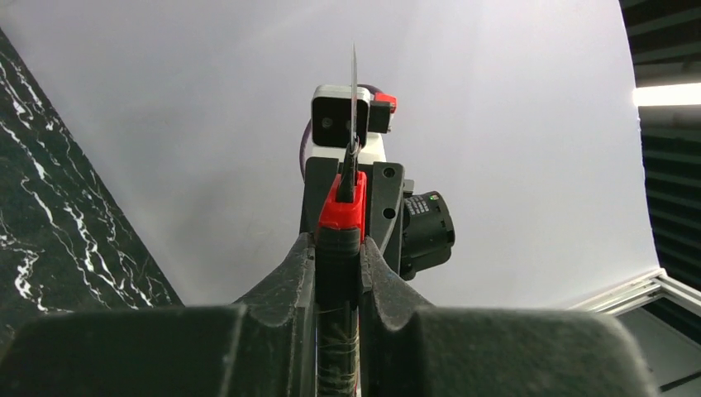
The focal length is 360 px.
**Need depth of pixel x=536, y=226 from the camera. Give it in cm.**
Along the camera's viewing axis, pixel x=536, y=226 is 72.8cm out.

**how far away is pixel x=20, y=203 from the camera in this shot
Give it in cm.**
Pixel x=20, y=203 is at a depth of 48.4cm.

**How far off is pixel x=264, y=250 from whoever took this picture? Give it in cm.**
The estimated depth of pixel x=264, y=250 from the camera is 73.6cm.

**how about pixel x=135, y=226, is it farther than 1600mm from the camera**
no

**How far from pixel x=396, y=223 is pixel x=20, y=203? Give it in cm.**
The straight-line distance between pixel x=20, y=203 and pixel x=396, y=223 is 54.0cm.

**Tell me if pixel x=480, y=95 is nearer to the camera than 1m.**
yes

